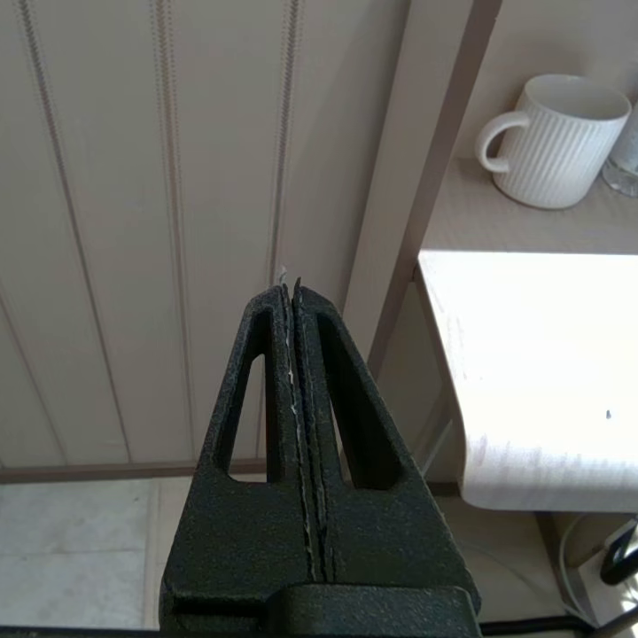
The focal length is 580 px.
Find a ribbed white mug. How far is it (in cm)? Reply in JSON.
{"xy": [562, 127], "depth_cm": 50.7}
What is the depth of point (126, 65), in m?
0.585
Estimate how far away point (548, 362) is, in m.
0.440
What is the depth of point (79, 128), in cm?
63.5
